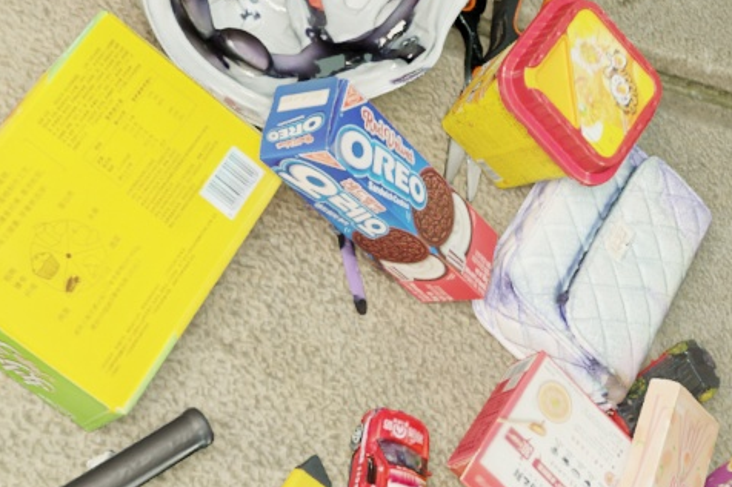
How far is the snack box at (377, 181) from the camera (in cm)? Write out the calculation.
Opposite edges: (279, 87), (478, 299)
True size ≈ 19.2 cm
Apparent size = √((478 − 279)² + (299 − 87)²) = 291 px
Focal length ≈ 1410 px
Depth = focal length × true size ÷ apparent size = 1410 × 19.2 ÷ 291 = 93.0 cm
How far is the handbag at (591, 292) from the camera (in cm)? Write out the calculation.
Opposite edges: (644, 152), (548, 356)
True size ≈ 16.8 cm
Apparent size = √((644 − 548)² + (356 − 152)²) = 225 px
Depth = focal length × true size ÷ apparent size = 1410 × 16.8 ÷ 225 = 105.3 cm
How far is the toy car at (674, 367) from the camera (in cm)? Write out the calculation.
Opposite edges: (614, 410), (716, 366)
True size ≈ 8.4 cm
Apparent size = √((716 − 614)² + (410 − 366)²) = 111 px
Depth = focal length × true size ÷ apparent size = 1410 × 8.4 ÷ 111 = 106.7 cm
